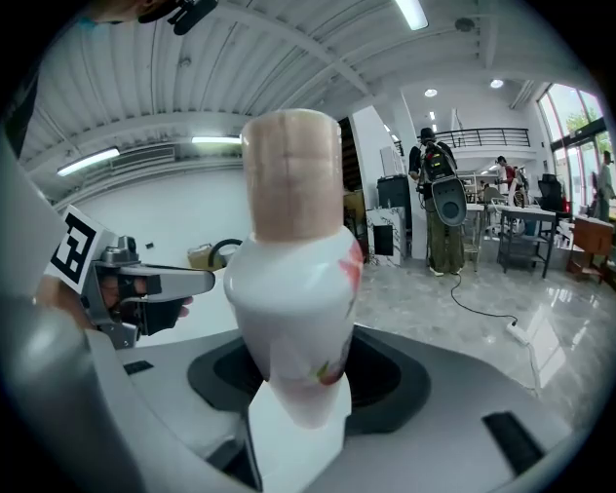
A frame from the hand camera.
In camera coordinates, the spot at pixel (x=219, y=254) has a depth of 270.7 centimeters.
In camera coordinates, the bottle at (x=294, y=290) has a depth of 3.6 centimeters.
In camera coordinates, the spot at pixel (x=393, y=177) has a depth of 209.8 centimeters.
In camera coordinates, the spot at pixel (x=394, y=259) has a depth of 184.3 centimeters.
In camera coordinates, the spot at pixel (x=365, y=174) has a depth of 235.7 centimeters.
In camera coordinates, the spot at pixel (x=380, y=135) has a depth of 295.1 centimeters.
